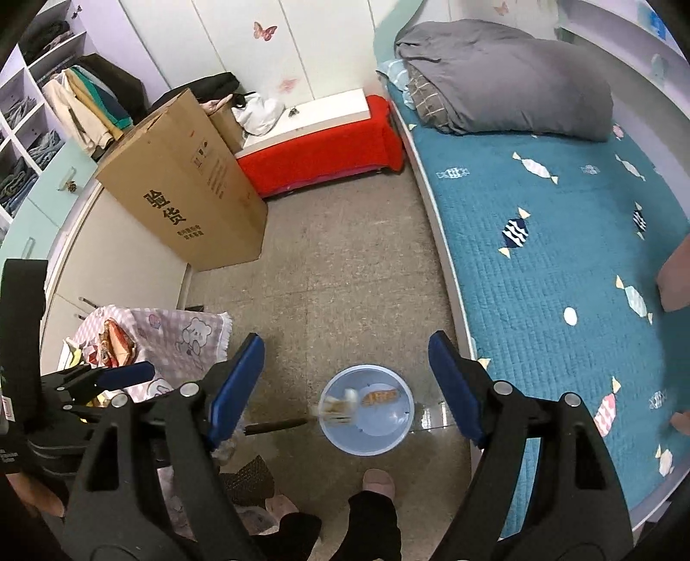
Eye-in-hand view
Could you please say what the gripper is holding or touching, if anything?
It doesn't appear to be holding anything.
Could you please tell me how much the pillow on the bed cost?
Sorry, the photo can't show its price.
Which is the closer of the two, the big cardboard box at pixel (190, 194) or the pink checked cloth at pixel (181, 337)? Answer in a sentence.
The nearer one is the pink checked cloth.
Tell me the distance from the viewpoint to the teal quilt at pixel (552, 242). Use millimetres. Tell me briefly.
516 millimetres.
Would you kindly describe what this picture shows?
It shows a bedroom seen from above, with a candy-patterned blue bed on the right, a large cardboard box and clothes shelves on the left, and a round basin on the floor between two gripper fingers.
